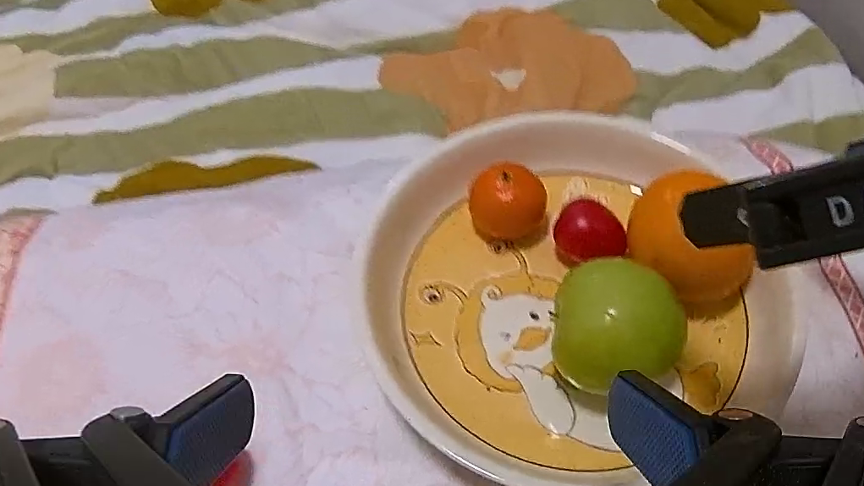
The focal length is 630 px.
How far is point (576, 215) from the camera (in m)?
0.290
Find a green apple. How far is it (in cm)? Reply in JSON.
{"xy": [618, 314], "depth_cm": 23.2}
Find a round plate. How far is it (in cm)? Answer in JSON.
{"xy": [453, 310], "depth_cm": 29.0}
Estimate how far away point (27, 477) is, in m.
0.073
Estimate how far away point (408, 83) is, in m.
0.688
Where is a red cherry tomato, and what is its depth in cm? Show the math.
Location: (590, 229)
Edges: (552, 237), (620, 223)
Apparent size = √((620 − 552)² + (237 − 223)²) = 69 px
True size ≈ 3.3 cm
Depth = focal length × true size ÷ apparent size = 630 × 3.3 ÷ 69 = 30.1 cm
